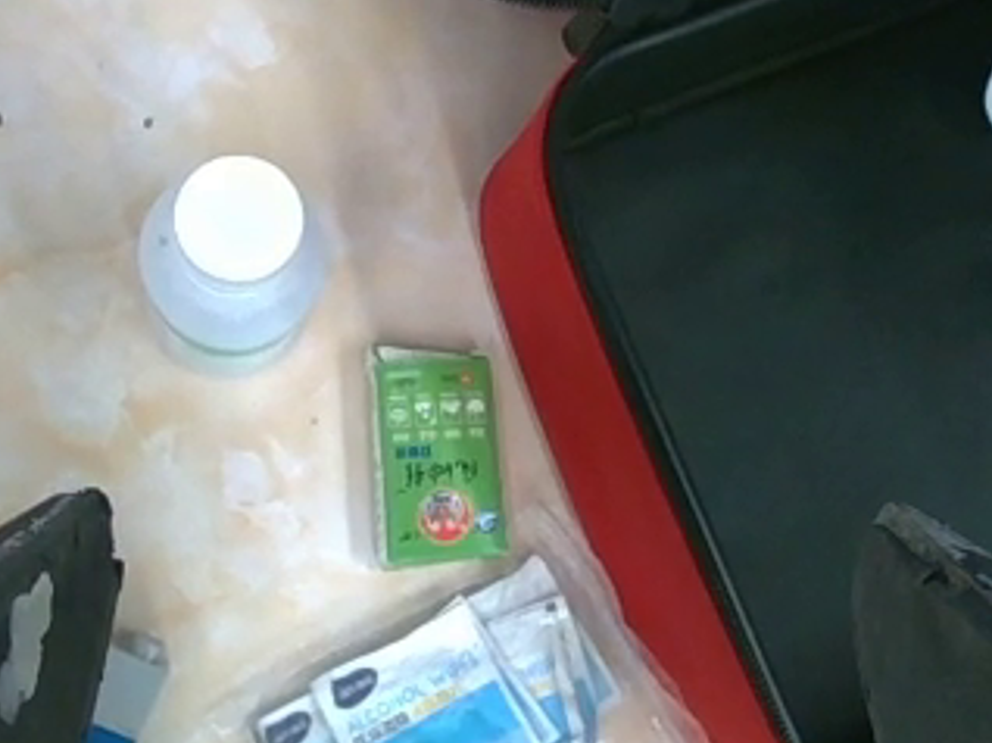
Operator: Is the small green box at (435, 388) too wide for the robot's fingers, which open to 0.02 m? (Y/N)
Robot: Y
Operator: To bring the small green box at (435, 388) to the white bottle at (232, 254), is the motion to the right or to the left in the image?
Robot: Left
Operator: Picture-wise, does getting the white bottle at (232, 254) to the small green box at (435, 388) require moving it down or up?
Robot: Down
